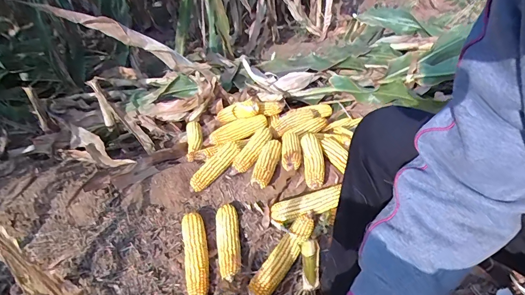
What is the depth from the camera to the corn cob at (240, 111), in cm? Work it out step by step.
Edge pixels: (216, 117), (260, 105)
Real size across the view ≈ 16.3 cm
Apparent size = √((260 - 216)² + (117 - 105)²) = 46 px
Focal length ≈ 350 px
Distance = focal length × real size / apparent size = 350 × 16.3 / 46 = 124.0 cm
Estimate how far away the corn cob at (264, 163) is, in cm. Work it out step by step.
Edge pixels: (277, 140), (257, 184)
Real size across the view ≈ 13.4 cm
Apparent size = √((277 - 257)² + (184 - 140)²) = 48 px
Distance = focal length × real size / apparent size = 350 × 13.4 / 48 = 97.7 cm
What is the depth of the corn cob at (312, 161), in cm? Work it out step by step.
Edge pixels: (310, 133), (317, 188)
Real size across the view ≈ 15.6 cm
Apparent size = √((317 - 310)² + (188 - 133)²) = 55 px
Distance = focal length × real size / apparent size = 350 × 15.6 / 55 = 99.3 cm
